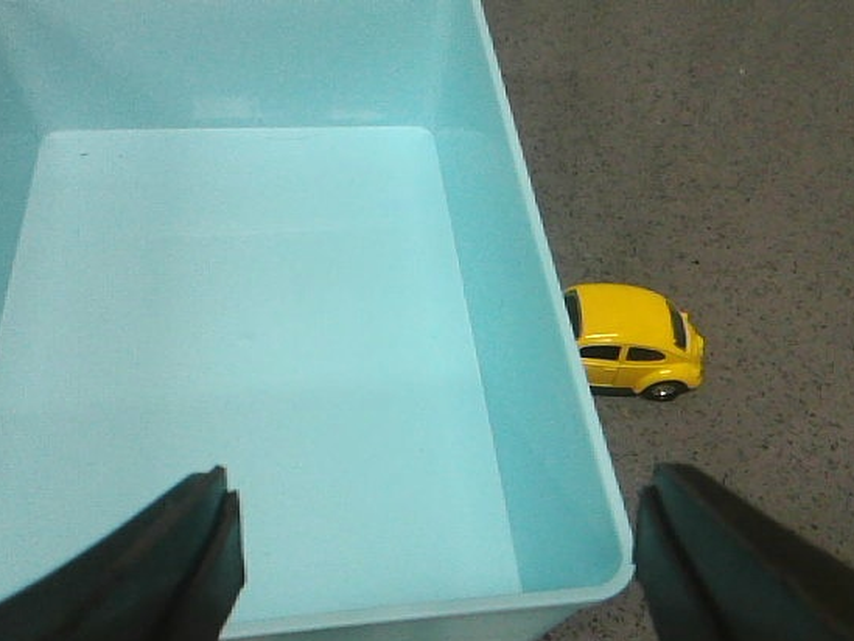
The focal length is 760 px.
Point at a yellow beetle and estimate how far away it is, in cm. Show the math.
Location: (641, 346)
Edges: (630, 391), (636, 287)
Size in pixels = √((636 − 630)² + (391 − 287)²) = 104 px
Actual size ≈ 4.8 cm
Distance = focal length × actual size ÷ size in pixels = 760 × 4.8 ÷ 104 = 35.1 cm
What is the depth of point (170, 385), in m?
0.337
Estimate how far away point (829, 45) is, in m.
0.541
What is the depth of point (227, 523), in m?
0.109
